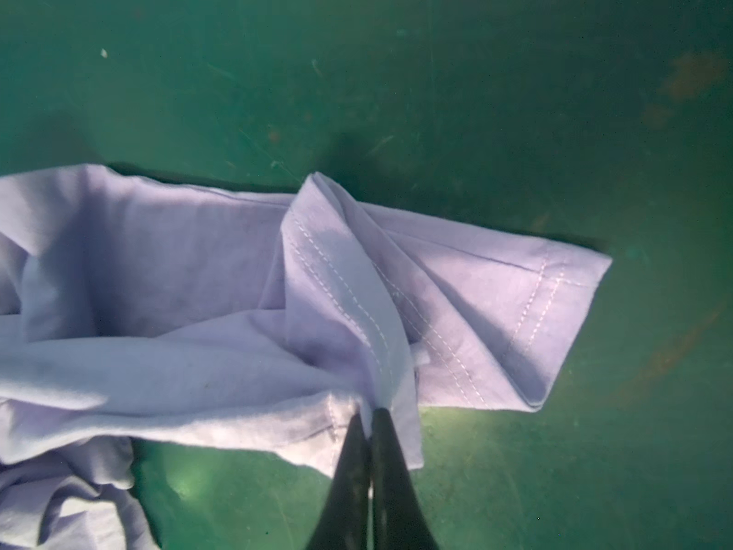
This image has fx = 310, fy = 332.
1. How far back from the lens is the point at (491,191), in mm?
117
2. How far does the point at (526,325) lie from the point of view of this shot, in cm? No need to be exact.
13
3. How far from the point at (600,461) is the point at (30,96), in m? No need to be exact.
0.32
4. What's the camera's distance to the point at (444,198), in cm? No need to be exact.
12
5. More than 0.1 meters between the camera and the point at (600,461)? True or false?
True.
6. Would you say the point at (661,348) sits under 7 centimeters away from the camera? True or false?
False.
